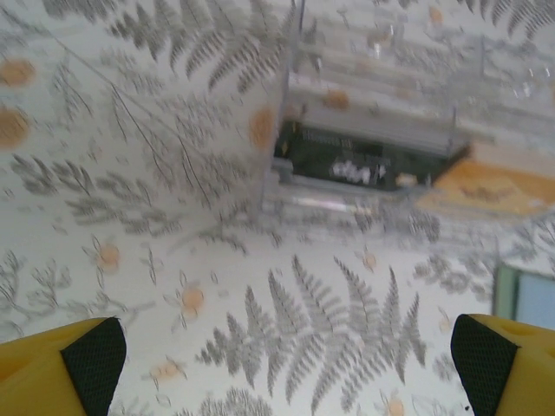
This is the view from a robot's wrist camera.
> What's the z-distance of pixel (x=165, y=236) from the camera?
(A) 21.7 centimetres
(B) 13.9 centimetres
A
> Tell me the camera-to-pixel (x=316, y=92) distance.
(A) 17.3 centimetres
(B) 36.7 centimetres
A
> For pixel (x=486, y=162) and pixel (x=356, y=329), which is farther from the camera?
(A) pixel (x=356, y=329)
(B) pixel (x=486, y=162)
A
